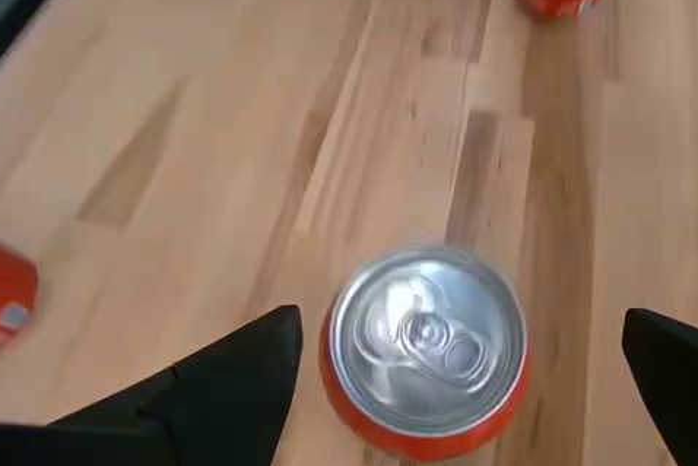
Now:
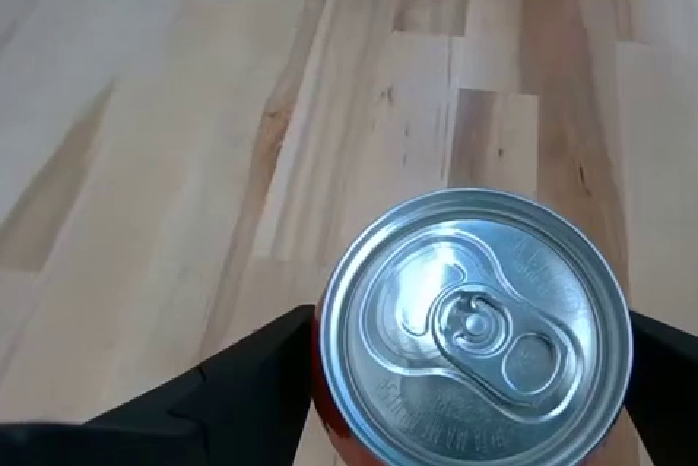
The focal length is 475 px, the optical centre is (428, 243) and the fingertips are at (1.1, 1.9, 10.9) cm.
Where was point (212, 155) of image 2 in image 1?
[265, 145]
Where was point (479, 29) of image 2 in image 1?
[491, 60]
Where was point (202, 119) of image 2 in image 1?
[258, 114]
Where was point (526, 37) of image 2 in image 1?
[529, 70]
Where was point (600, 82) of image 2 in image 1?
[587, 114]
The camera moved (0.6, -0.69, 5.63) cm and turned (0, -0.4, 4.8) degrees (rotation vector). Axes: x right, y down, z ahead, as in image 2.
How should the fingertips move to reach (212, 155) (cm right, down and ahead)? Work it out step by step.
Match in image 1: (265, 145)
Lens distortion: small
With the camera's turn undone = (265, 145) rotated by (0, 0.4, -4.8) degrees = (261, 159)
Shift in x = 261 − 212 = 49 px
Pixels from centre = 261 − 428 = -167 px
Depth = (focal length × move right − pixels from centre × move ahead) / shift = (475 × 0.6 − (-167) × 5.63) / 49 = (285 − (-940.21)) / 49 = 1225.21 / 49 = 25.0 cm
Right of the camera = (x − centre x) × depth / focal length = (212 − 428) × 25.0 / 475 = -11.4 cm
Down from the camera = (y − centre y) × depth / focal length = (155 − 243) × 25.0 / 475 = -4.6 cm
Offset = (right, down, depth) − fingertips = (-11.4, -4.6, 25.0) − (1.1, 1.9, 10.9) = (-12.5, -6.5, 14.1) cm
Would closing now pinch that exact spot? no
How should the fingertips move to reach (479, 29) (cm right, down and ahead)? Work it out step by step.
Match in image 1: (491, 60)
Lens distortion: small
With the camera's turn undone = (491, 60) rotated by (0, 0.4, -4.8) degrees = (479, 55)
Shift in y = 55 − 29 = 26 px
Pixels from centre = 55 − 243 = -188 px
Depth = (focal length × move down − pixels from centre × move ahead) / shift = (475 × (-0.69) − (-188) × 5.63) / 26 = (-327.75 − (-1058.44)) / 26 = 730.69 / 26 = 28.1 cm
Right of the camera = (x − centre x) × depth / focal length = (479 − 428) × 28.1 / 475 = 3.0 cm
Down from the camera = (y − centre y) × depth / focal length = (29 − 243) × 28.1 / 475 = -12.7 cm
Offset = (right, down, depth) − fingertips = (3.0, -12.7, 28.1) − (1.1, 1.9, 10.9) = (1.9, -14.6, 17.2) cm
Would closing now pinch that exact spot? no
